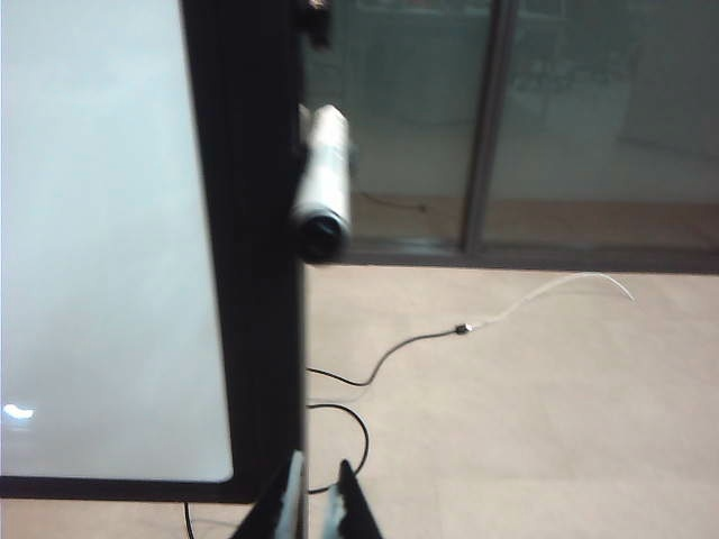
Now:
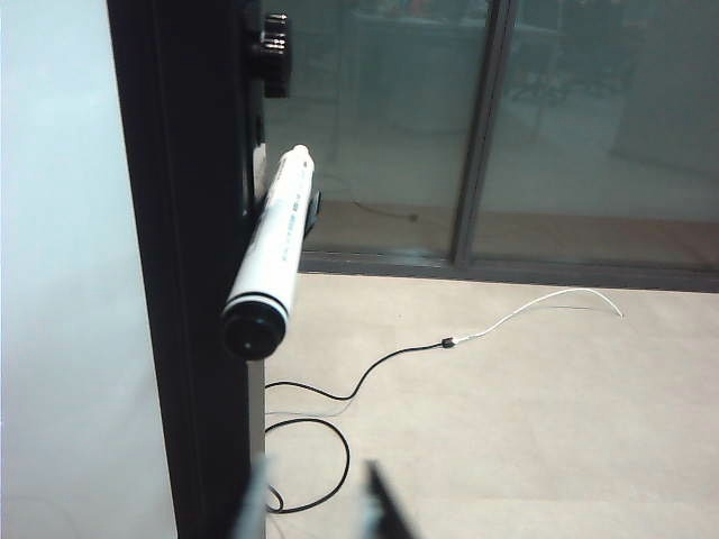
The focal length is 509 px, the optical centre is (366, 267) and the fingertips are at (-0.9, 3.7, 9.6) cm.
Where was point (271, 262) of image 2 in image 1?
[333, 190]
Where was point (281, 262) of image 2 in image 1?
[341, 190]
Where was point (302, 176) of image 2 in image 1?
[340, 129]
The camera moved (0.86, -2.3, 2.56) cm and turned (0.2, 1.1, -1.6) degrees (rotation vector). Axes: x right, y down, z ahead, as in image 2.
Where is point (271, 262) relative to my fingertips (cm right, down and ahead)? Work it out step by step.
Same point in image 1: (333, 190)
Lens distortion: small
Corrected for the turn = (333, 190) rotated by (-0.2, -1.1, 1.6) degrees = (325, 191)
Disparity in y = 191 - 262 = -71 px
Pixels from centre = 191 - 267 = -76 px
Depth = (focal length * move down - pixels from centre * move ahead) / disparity = (509 * (-2.3) - (-76) * 2.56) / (-71) = (-1170.7 - (-194.56)) / (-71) = -976.14 / (-71) = 13.7 cm
Right of the camera = (x - centre x) * depth / focal length = (271 - 366) * 13.7 / 509 = -2.6 cm
Down from the camera = (y - centre y) * depth / focal length = (262 - 267) * 13.7 / 509 = -0.1 cm
From the fingertips = (right, down, depth) - fingertips = (-2.6, -0.1, 13.7) - (-0.9, 3.7, 9.6) = (-1.7, -3.8, 4.1) cm
Would closing now pinch that exact spot? no
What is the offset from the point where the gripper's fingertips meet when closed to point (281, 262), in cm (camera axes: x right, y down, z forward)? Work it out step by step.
Same point in image 1: (341, 190)
Lens distortion: small
Corrected for the turn = (341, 190) rotated by (-0.2, -1.1, 1.6) degrees = (333, 191)
Disparity in y = 191 - 262 = -71 px
Pixels from centre = 191 - 267 = -76 px
Depth = (focal length * move down - pixels from centre * move ahead) / disparity = (509 * (-2.3) - (-76) * 2.56) / (-71) = (-1170.7 - (-194.56)) / (-71) = -976.14 / (-71) = 13.7 cm
Right of the camera = (x - centre x) * depth / focal length = (281 - 366) * 13.7 / 509 = -2.3 cm
Down from the camera = (y - centre y) * depth / focal length = (262 - 267) * 13.7 / 509 = -0.1 cm
From the fingertips = (right, down, depth) - fingertips = (-2.3, -0.1, 13.7) - (-0.9, 3.7, 9.6) = (-1.4, -3.8, 4.1) cm
Would closing now pinch that exact spot? no
